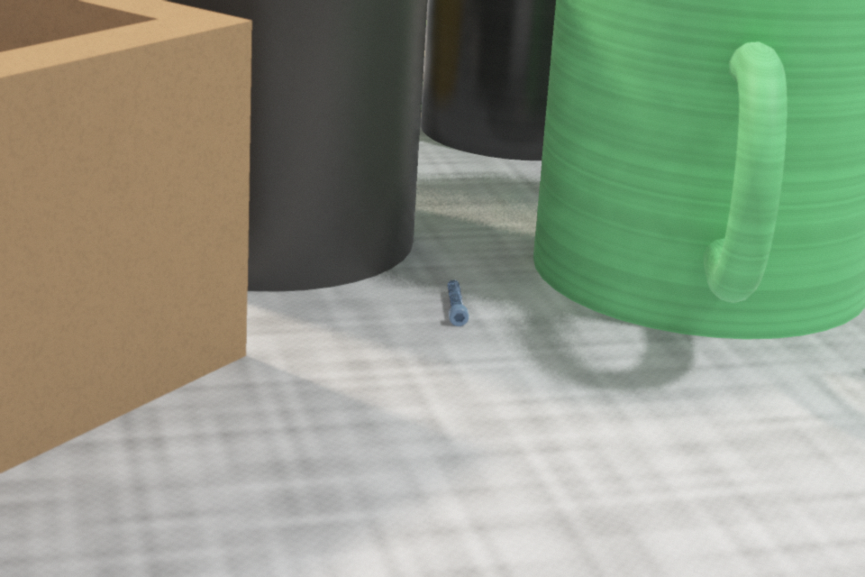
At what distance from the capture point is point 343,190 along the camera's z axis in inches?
14.85

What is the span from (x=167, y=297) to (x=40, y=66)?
6.1 cm

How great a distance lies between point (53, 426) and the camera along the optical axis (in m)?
0.300

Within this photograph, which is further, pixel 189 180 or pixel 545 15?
pixel 545 15

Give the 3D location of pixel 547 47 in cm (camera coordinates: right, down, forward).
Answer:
(3.5, -7.4, 47.8)

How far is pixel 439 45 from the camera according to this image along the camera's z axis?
49.5cm

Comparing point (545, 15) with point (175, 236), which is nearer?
point (175, 236)

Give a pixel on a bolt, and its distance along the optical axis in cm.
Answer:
[457,305], 36.8 cm

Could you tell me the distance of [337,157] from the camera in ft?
1.223

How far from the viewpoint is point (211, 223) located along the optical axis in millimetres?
323

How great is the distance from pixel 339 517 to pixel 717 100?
0.133 metres

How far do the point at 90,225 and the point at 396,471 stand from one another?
75 millimetres

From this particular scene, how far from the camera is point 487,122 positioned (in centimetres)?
48.9

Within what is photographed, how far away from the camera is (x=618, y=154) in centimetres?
36.5

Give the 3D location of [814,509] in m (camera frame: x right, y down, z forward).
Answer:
(0.073, 0.042, 0.297)

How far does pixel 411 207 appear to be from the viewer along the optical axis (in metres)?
0.405

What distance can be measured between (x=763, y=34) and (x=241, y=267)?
0.125 meters

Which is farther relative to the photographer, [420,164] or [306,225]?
[420,164]
